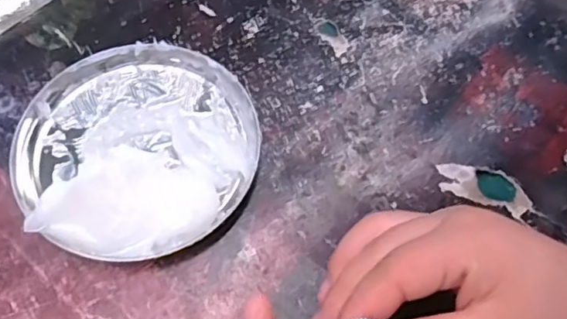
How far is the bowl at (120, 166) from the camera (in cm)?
30.0
